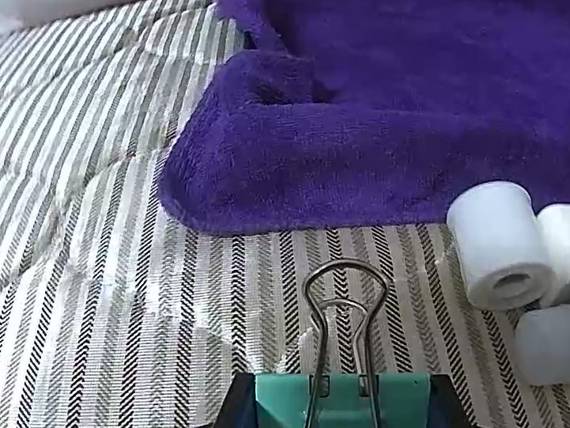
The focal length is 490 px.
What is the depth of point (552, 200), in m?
0.172
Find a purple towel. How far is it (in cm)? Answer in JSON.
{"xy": [394, 84], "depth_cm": 21.9}
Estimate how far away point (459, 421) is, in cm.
9.1
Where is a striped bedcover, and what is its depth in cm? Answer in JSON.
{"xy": [34, 330], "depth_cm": 12.9}
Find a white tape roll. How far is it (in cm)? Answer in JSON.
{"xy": [496, 230], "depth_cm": 14.0}
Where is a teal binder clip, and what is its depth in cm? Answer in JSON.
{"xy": [364, 423], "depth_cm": 10.4}
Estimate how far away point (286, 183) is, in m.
0.150
